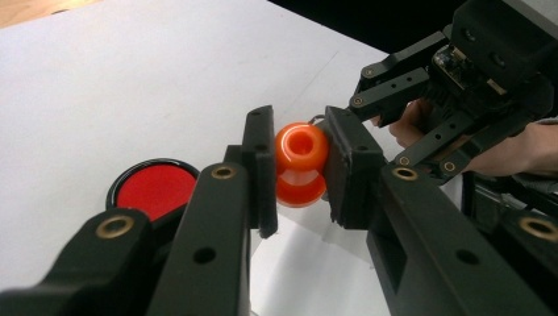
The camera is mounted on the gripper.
closest to lens, the orange spool at (x=300, y=165) or the spot at pixel (x=163, y=26) = The orange spool at (x=300, y=165)
the spot at pixel (x=400, y=58) → the orange spool at (x=300, y=165) length = 12.8cm
the spot at pixel (x=196, y=138) observed depth = 25.9cm
the spot at pixel (x=188, y=54) to the spot at pixel (x=163, y=26) straight line = 6.7cm
